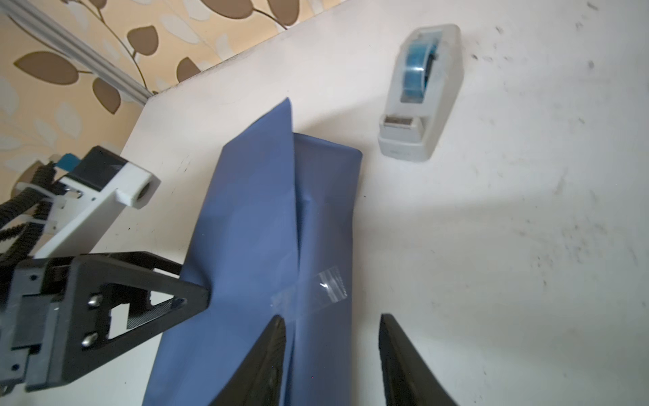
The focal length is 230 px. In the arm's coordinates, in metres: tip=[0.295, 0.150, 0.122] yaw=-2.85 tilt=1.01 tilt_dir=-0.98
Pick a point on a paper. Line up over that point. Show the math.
Paper: pixel (253, 211)
Where the gripper would land: (387, 328)
Offset right in the image ≈ -0.082 m
Offset up in the image ≈ 0.078 m
Image right, in the arm's axes = (cos(yaw), sin(yaw)) = (cos(-2.85), sin(-2.85)) = (-0.958, -0.287)
Image up, in the arm's axes = (-sin(yaw), cos(yaw)) = (0.287, -0.958)
Move = offset right * image right + offset up * image up = -0.082 * (-0.958, -0.287) + 0.078 * (0.287, -0.958) = (0.101, -0.051) m
Goal = tip + move = (0.295, 0.150) + (0.101, -0.051) = (0.396, 0.099) m
Length of the move = sqrt(0.101^2 + (-0.051)^2) = 0.113 m
Lined up already (within 0.02 m)? 0.113 >= 0.02, so no
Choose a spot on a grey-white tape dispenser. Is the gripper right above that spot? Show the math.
Grey-white tape dispenser: pixel (418, 95)
Where the gripper would land: (387, 328)
Offset right in the image ≈ 0.057 m
Offset up in the image ≈ 0.179 m
Image right, in the arm's axes = (cos(yaw), sin(yaw)) = (cos(-2.85), sin(-2.85)) = (-0.958, -0.287)
Image up, in the arm's axes = (-sin(yaw), cos(yaw)) = (0.287, -0.958)
Move = offset right * image right + offset up * image up = 0.057 * (-0.958, -0.287) + 0.179 * (0.287, -0.958) = (-0.003, -0.188) m
Goal = tip + move = (0.295, 0.150) + (-0.003, -0.188) = (0.292, -0.038) m
Length of the move = sqrt((-0.003)^2 + (-0.188)^2) = 0.188 m
Lined up (within 0.02 m)? 0.188 >= 0.02, so no
